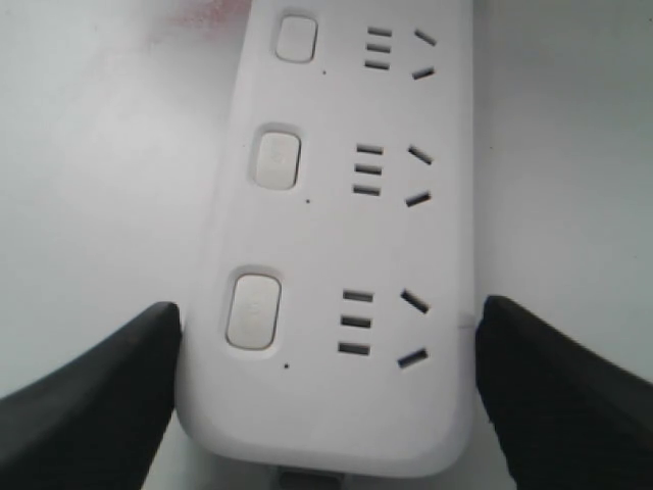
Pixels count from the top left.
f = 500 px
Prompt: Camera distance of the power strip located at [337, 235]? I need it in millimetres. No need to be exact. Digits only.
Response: 118

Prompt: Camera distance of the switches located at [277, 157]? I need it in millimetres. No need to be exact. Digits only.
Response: 125

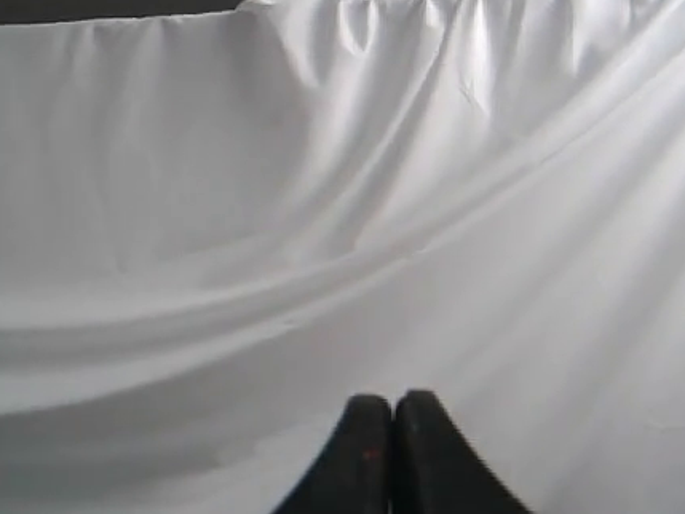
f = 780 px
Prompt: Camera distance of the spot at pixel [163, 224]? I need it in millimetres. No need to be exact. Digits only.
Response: 1217

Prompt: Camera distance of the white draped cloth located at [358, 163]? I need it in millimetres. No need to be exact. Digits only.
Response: 1214

